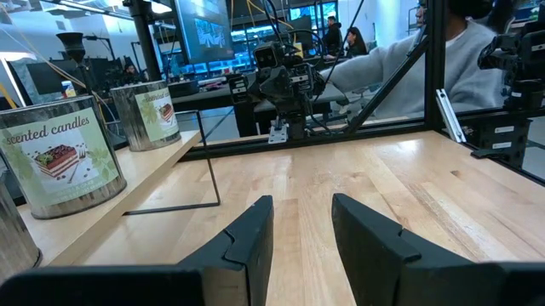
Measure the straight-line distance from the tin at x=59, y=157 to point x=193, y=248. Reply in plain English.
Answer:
~23.8 centimeters
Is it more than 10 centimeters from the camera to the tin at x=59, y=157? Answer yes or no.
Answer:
yes
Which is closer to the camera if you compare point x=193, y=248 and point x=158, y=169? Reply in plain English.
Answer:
The nearer one is point x=158, y=169.
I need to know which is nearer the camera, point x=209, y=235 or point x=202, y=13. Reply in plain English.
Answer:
I'd say point x=209, y=235.
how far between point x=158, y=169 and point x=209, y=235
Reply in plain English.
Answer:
About 16.2 centimeters.
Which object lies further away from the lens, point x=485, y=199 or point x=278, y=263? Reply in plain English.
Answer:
Point x=485, y=199 is deeper.
